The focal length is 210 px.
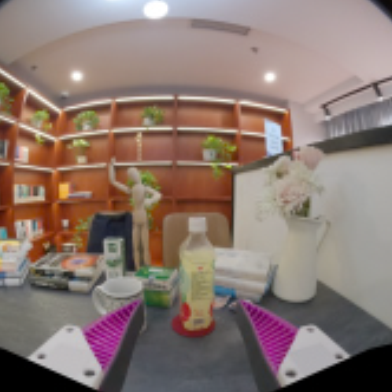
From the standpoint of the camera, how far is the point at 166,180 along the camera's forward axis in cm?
255.6

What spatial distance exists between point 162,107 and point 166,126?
1.154ft

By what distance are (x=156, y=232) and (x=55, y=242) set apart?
1.457 m

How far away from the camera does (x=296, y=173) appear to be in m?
0.420

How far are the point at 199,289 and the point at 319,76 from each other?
2688 mm

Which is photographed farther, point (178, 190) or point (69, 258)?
point (178, 190)

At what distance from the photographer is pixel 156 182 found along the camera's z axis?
252.6 centimetres

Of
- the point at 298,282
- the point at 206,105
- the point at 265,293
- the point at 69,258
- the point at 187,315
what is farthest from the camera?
the point at 206,105

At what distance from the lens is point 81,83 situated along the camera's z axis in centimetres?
202.1

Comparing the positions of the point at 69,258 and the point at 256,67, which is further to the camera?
the point at 256,67

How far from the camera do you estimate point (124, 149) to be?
2.487 meters

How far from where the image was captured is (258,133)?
258.5 centimetres

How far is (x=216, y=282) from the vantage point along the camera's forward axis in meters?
0.485

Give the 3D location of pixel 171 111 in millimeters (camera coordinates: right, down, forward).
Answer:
(-312, -1107, 2538)

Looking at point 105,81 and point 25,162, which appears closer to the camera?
point 25,162

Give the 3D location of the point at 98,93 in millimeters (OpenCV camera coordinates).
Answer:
(-1280, -1429, 2293)

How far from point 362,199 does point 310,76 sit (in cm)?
232.3

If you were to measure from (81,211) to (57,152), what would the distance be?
0.893m

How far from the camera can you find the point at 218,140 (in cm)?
240.2

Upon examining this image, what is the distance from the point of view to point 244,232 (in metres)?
1.265

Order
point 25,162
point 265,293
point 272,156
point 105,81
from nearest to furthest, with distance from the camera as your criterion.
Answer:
point 265,293
point 272,156
point 25,162
point 105,81

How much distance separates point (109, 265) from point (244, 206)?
95.6 cm

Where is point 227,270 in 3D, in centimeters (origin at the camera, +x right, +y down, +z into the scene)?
(8.0, 18.1, 48.0)
